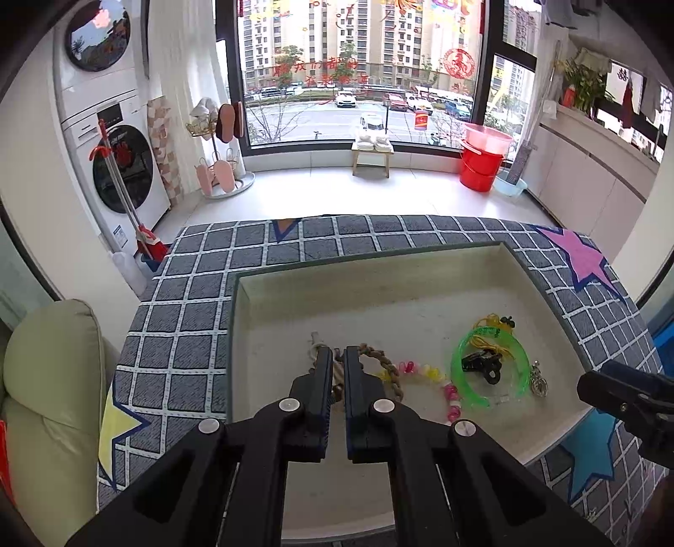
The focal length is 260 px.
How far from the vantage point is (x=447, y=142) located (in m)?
1.647

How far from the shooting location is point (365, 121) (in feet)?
5.138

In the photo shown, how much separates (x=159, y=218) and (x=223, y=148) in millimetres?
616

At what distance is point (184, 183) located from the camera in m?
1.459

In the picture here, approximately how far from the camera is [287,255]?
0.284m

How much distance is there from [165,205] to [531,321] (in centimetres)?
183.2

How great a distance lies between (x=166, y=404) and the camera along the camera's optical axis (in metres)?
0.165

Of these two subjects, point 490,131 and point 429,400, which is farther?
point 490,131

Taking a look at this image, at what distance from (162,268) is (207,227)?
9.0cm

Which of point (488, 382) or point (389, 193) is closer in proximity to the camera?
point (488, 382)

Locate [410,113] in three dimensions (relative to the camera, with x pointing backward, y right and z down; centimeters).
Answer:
(-150.8, 51.0, -125.1)

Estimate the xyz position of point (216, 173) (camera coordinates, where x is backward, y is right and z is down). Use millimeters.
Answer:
(-1360, -759, -707)

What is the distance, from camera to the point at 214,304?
236mm

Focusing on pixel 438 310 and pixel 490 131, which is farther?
pixel 490 131

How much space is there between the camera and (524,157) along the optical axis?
55.85 inches

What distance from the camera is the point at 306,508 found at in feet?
0.400

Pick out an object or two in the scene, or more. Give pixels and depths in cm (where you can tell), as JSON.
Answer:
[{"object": "cream tray", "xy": [379, 295], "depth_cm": 24.0}, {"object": "pink-and-yellow bead strand", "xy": [426, 379]}]

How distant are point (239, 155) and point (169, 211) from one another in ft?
2.023
